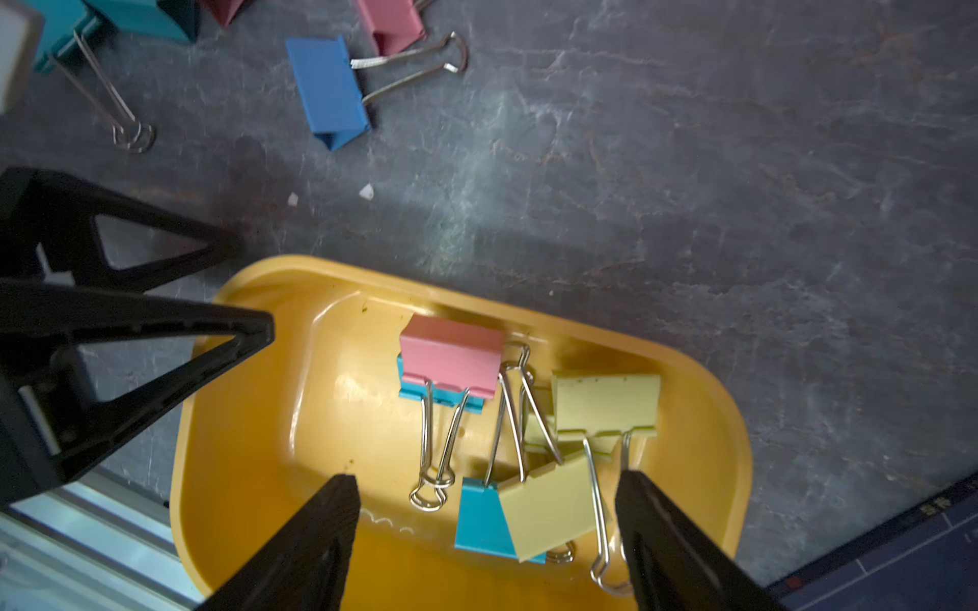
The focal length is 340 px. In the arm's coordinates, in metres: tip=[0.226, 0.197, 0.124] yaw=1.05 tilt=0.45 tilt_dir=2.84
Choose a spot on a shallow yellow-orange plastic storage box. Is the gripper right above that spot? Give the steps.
Shallow yellow-orange plastic storage box: pixel (317, 433)
Where the gripper would land: (503, 389)
Gap right in the picture ≈ -0.120 m
Gap up in the picture ≈ -0.033 m
Picture right, in the arm's axes = (cos(yaw), sin(yaw)) = (cos(1.05), sin(1.05)) = (0.498, 0.867)
Picture up, in the arm's axes = (-sin(yaw), cos(yaw)) = (-0.867, 0.498)
Move = gap right × picture right + gap up × picture up = -0.120 × (0.498, 0.867) + (-0.033) × (-0.867, 0.498) = (-0.031, -0.120) m
New position = tip + move = (0.226, 0.197) + (-0.031, -0.120) = (0.195, 0.077) m
Distance to move = √((-0.031)² + (-0.120)²) = 0.124 m
Lined up (within 0.02 m)? 0.124 ≥ 0.02, so no
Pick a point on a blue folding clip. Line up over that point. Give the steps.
Blue folding clip: pixel (328, 90)
Where the gripper would land: (503, 389)
Gap right in the picture ≈ -0.100 m
Gap up in the picture ≈ 0.158 m
Picture right, in the arm's axes = (cos(yaw), sin(yaw)) = (cos(1.05), sin(1.05)) = (0.498, 0.867)
Picture up, in the arm's axes = (-sin(yaw), cos(yaw)) = (-0.867, 0.498)
Move = gap right × picture right + gap up × picture up = -0.100 × (0.498, 0.867) + 0.158 × (-0.867, 0.498) = (-0.187, -0.008) m
New position = tip + move = (0.226, 0.197) + (-0.187, -0.008) = (0.039, 0.189) m
Distance to move = √((-0.187)² + (-0.008)²) = 0.187 m
Lined up to begin with (within 0.02 m)? 0.187 ≥ 0.02, so no
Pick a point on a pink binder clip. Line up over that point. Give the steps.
Pink binder clip: pixel (450, 354)
Where the gripper would land: (503, 389)
Gap right in the picture ≈ -0.026 m
Gap up in the picture ≈ 0.023 m
Picture right, in the arm's axes = (cos(yaw), sin(yaw)) = (cos(1.05), sin(1.05)) = (0.498, 0.867)
Picture up, in the arm's axes = (-sin(yaw), cos(yaw)) = (-0.867, 0.498)
Move = gap right × picture right + gap up × picture up = -0.026 × (0.498, 0.867) + 0.023 × (-0.867, 0.498) = (-0.033, -0.011) m
New position = tip + move = (0.226, 0.197) + (-0.033, -0.011) = (0.193, 0.186) m
Distance to move = √((-0.033)² + (-0.011)²) = 0.035 m
Lined up to begin with (within 0.02 m)? 0.035 ≥ 0.02, so no
